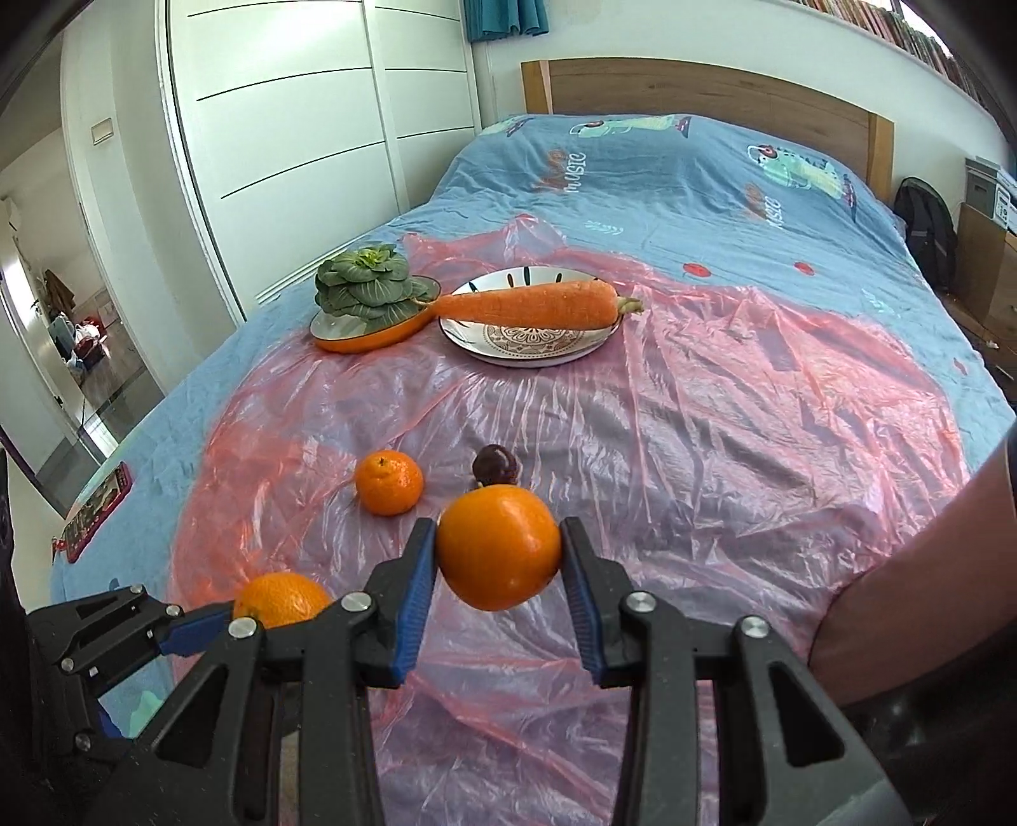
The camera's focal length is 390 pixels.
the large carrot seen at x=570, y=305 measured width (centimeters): 4.2
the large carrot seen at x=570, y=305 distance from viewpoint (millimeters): 349
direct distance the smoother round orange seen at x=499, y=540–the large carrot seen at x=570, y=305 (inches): 11.6
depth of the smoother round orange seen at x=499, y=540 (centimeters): 10.2
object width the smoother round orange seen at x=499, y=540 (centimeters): 3.7
